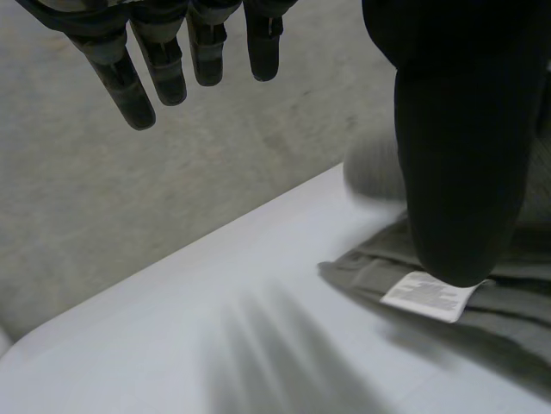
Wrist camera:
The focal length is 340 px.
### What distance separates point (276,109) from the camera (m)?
roughly 0.689 m

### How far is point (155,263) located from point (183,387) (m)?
roughly 0.372 m

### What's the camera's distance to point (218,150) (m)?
roughly 0.664 m

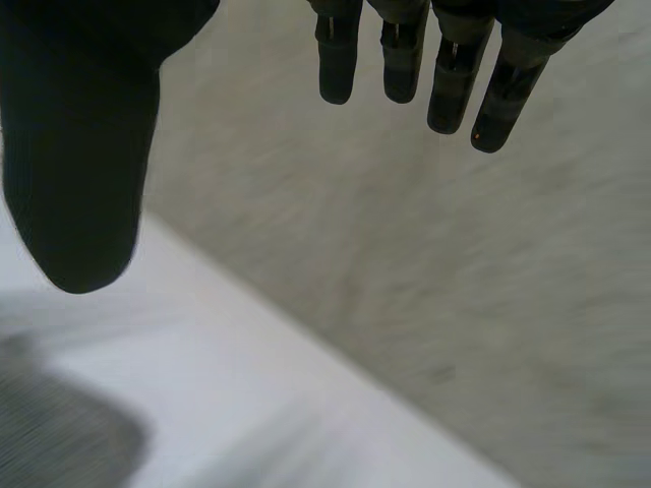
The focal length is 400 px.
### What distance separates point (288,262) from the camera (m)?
roughly 0.686 m

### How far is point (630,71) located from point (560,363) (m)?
roughly 0.377 m

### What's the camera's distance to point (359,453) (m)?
roughly 0.467 m

